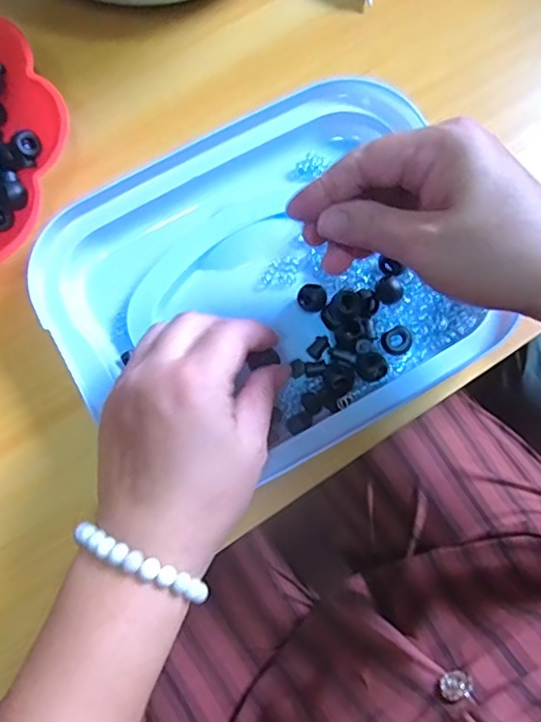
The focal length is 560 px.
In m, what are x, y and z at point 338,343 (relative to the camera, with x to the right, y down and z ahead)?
(0.041, -0.011, 0.340)

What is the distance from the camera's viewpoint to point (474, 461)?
403 millimetres

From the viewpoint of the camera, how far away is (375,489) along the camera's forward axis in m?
0.412

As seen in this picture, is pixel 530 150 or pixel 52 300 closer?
pixel 52 300

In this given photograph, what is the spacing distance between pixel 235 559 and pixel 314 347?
175mm

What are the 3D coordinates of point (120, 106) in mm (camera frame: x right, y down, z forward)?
(-107, -182, 401)

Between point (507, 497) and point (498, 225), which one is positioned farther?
point (507, 497)

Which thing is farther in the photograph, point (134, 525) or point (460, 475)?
point (460, 475)

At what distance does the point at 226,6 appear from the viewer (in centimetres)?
42.7

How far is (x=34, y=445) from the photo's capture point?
338mm

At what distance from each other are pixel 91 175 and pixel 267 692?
14.19 inches

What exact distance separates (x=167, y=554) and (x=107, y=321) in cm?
16.8

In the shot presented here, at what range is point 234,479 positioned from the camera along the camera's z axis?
25.0cm

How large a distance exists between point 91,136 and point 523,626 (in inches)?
15.64

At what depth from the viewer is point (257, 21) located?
0.422 metres

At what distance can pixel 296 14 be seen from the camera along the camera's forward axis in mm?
425

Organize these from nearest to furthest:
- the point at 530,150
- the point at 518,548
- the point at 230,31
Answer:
the point at 518,548, the point at 230,31, the point at 530,150

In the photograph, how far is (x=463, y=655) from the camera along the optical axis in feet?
0.912

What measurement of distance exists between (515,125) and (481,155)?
287 mm

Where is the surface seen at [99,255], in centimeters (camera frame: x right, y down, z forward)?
(-10.8, -6.6, 35.3)

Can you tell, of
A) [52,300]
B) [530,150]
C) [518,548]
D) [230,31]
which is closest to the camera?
[52,300]

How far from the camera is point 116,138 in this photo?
0.392 m

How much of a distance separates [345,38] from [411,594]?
39.8 centimetres
